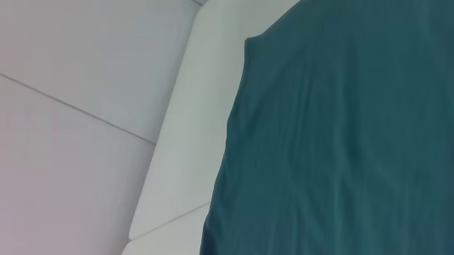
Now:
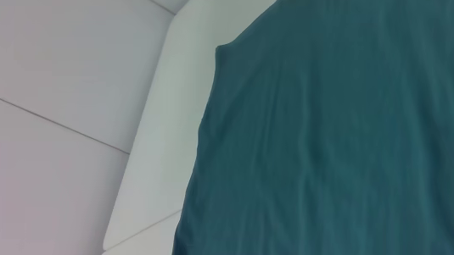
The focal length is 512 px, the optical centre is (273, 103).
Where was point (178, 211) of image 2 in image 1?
[207, 203]
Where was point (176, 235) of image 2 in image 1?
[205, 229]
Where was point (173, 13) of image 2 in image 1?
[200, 4]
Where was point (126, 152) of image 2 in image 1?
[152, 143]
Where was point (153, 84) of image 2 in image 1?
[178, 75]
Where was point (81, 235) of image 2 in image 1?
[107, 225]
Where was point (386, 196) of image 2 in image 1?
[430, 199]
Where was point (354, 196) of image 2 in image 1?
[394, 198]
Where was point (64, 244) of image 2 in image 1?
[90, 233]
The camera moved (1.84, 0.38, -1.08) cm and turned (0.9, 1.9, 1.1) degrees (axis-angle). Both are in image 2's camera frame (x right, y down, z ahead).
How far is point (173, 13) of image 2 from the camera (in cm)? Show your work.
Same point in image 1: (200, 4)
Lens distortion: small
Without the rotation = (200, 4) rotated by (-0.9, -1.9, -1.1) degrees = (181, 13)
Shift in x = 181 - 173 = 8 px, too small to triangulate
Estimated depth ≈ 129.3 cm
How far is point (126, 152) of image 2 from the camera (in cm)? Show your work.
Same point in image 1: (152, 143)
Lens distortion: small
Without the rotation = (152, 143) rotated by (-0.9, -1.9, -1.1) degrees = (135, 154)
Shift in x = 135 - 126 = 9 px, too small to triangulate
Estimated depth ≈ 109.5 cm
